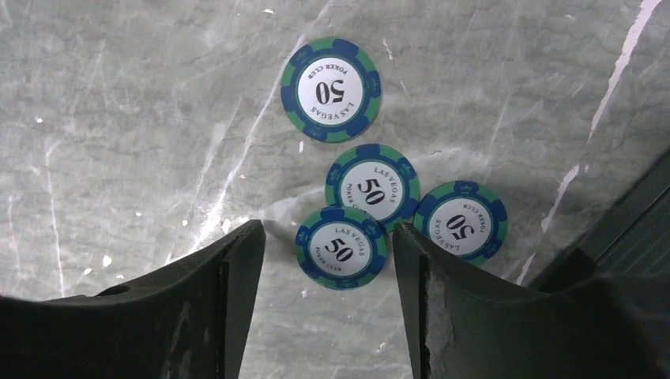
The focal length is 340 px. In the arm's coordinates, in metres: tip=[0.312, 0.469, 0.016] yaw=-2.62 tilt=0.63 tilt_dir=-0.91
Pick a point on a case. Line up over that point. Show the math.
Case: at (634, 233)
Where the gripper would land: (328, 229)
Gap right in the picture ≈ 0.110 m
Gap up in the picture ≈ 0.009 m
Picture right, in the arm's axes = (cos(yaw), sin(yaw)) = (cos(-2.62), sin(-2.62)) = (-0.867, -0.498)
Picture up, in the arm's axes = (-sin(yaw), cos(yaw)) = (0.498, -0.867)
Move = gap right · picture right + gap up · picture up = 0.110 · (-0.867, -0.498) + 0.009 · (0.498, -0.867) = (-0.091, -0.063) m
Goal = tip + move = (0.312, 0.469) + (-0.091, -0.063) = (0.221, 0.406) m
Length of the move = √((-0.091)² + (-0.063)²) = 0.111 m
Lined up already (within 0.02 m)? 0.111 ≥ 0.02, so no
